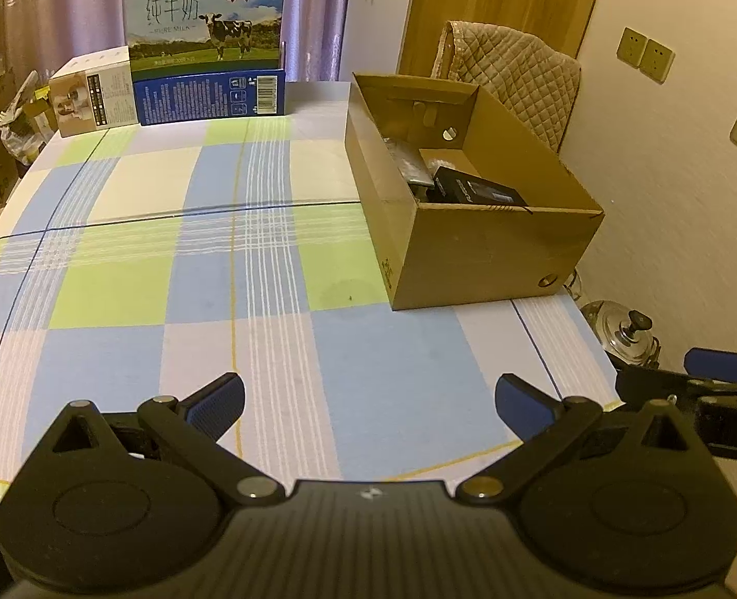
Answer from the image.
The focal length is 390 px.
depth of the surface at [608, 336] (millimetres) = 611
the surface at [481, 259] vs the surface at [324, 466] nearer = surface at [324, 466]
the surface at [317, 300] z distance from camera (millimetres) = 390
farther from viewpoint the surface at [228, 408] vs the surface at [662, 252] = surface at [662, 252]
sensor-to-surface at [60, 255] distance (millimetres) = 374
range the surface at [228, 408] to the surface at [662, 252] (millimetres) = 919
